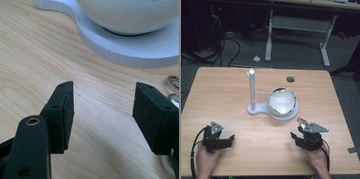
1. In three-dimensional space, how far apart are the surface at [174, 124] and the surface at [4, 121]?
~139 mm.
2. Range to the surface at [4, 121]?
~148 mm.
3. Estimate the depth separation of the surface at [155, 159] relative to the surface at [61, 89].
~33 mm.
